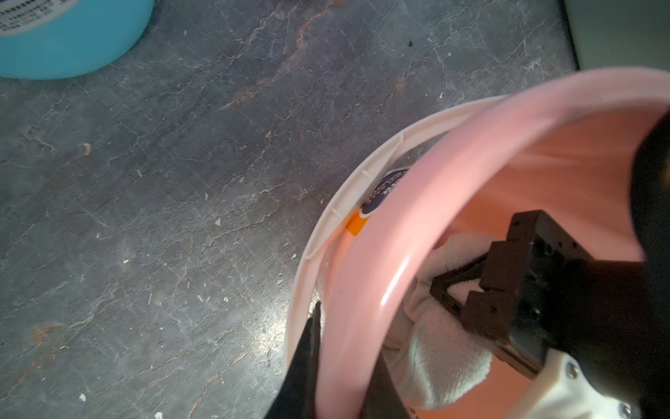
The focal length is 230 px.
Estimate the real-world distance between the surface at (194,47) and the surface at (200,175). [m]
Approximately 0.106 meters
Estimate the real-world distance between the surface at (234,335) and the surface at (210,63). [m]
Approximately 0.235 meters
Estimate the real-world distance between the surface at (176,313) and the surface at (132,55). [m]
Approximately 0.209 meters
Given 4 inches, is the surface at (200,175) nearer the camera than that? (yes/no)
No
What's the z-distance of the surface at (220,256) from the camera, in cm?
Approximately 21.5 centimeters
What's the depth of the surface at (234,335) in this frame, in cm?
Approximately 22.0 centimeters
